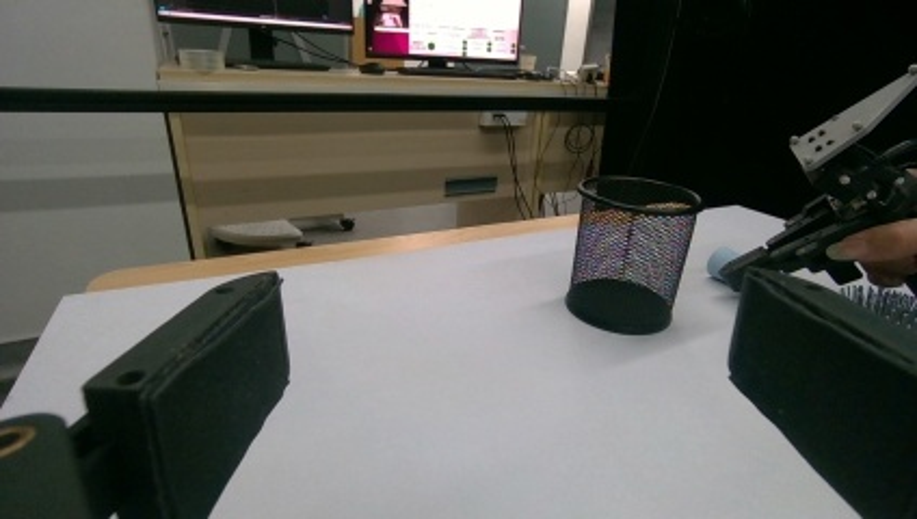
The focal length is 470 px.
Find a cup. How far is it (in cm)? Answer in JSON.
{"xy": [639, 213], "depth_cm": 30.9}
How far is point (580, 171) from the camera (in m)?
1.895
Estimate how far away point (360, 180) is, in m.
1.511
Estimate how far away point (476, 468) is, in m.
0.226
